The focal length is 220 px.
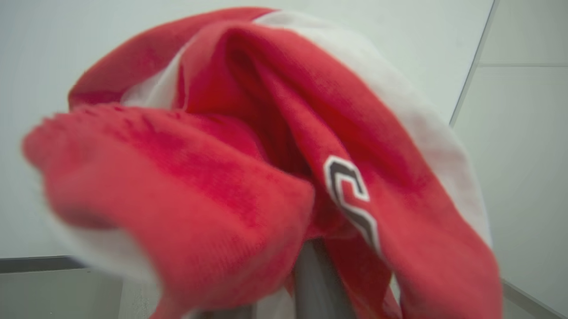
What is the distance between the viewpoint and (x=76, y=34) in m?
0.454

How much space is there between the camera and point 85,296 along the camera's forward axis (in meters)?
0.537

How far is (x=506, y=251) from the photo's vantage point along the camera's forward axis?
1.107 m

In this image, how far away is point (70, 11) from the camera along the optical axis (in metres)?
0.437

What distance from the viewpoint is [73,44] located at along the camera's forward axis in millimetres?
460

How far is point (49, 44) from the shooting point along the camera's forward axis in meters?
0.448

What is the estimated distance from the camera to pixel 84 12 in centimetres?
44.9

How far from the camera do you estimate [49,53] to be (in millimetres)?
453
